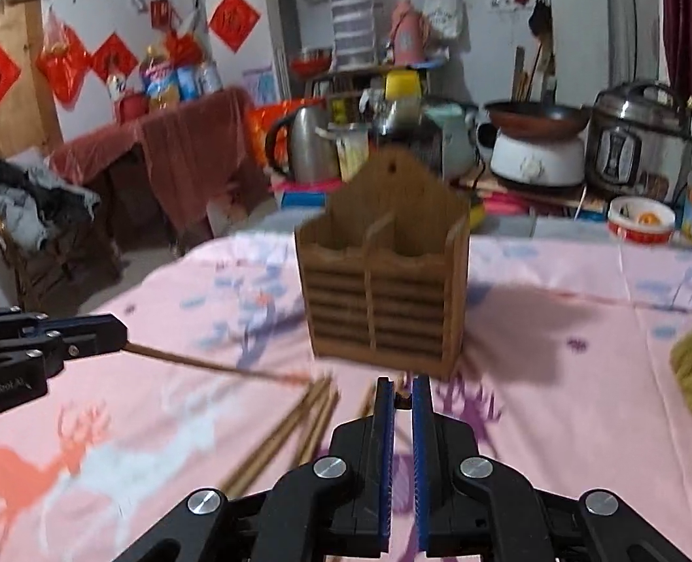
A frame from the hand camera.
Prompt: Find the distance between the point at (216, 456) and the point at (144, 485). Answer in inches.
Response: 2.7 in

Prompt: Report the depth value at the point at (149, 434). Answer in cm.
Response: 32.0 cm

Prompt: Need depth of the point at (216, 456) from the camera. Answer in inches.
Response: 11.6 in

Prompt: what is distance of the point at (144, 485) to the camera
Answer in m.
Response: 0.268 m

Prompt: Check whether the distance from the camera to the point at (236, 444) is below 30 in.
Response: yes

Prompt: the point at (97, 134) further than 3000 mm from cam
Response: no

